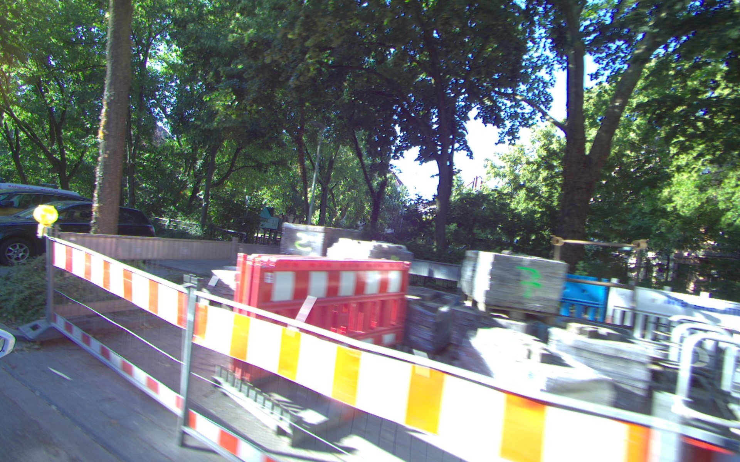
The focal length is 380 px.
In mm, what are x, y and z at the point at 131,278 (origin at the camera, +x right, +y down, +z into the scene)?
(-3466, 509, 5482)

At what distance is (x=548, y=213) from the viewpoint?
13.1 metres

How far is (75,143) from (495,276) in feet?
94.4

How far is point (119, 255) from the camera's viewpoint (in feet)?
15.2

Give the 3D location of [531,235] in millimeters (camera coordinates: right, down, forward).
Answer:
(5904, -197, 14023)

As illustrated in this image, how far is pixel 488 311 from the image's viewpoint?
4.28 meters

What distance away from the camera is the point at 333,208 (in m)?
61.8

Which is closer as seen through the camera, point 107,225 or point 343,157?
point 107,225

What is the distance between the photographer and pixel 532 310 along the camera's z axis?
4.23 m

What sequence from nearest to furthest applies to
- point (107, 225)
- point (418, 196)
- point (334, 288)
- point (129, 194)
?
point (334, 288) → point (107, 225) → point (418, 196) → point (129, 194)

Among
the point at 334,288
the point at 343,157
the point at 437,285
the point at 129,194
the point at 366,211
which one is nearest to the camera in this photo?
the point at 334,288

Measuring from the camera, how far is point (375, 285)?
168 inches

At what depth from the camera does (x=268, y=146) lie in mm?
16811

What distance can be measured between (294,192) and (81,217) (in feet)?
176

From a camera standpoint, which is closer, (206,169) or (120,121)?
(120,121)

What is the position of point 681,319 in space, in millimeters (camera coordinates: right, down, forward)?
(4315, 1055, 5304)

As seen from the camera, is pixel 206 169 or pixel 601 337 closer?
pixel 601 337

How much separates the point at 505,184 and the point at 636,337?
1867 inches

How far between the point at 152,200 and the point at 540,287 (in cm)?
2270

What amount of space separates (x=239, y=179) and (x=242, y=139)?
26507 millimetres

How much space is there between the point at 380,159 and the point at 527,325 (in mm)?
12764

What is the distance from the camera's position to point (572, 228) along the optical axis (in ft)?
36.0

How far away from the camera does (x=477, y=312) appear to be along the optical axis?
14.7ft
